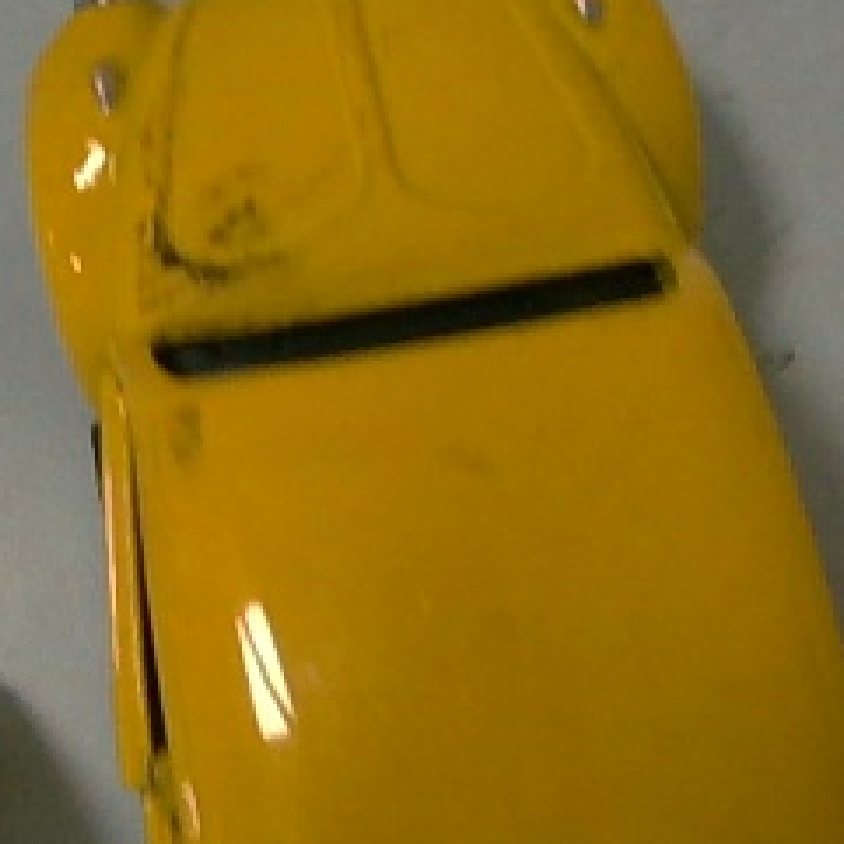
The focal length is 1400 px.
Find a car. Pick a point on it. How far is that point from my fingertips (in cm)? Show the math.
Where the fingertips would meet: pixel (394, 694), depth ≈ 10.0 cm
Car: pixel (460, 646), depth ≈ 7.9 cm
Ahead = object depth - fingertip depth = 7.9 - 10.0 = -2.1 cm
Right of the fingertips ≈ 0.2 cm
Down from the fingertips ≈ -0.7 cm
Straight-line distance = √(ahead² + right² + down²) = √((-2.1)² + 0.2² + (-0.7)²) = 2.2 cm
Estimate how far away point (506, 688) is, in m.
0.079
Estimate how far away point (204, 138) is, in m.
0.090
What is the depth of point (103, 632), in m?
0.106
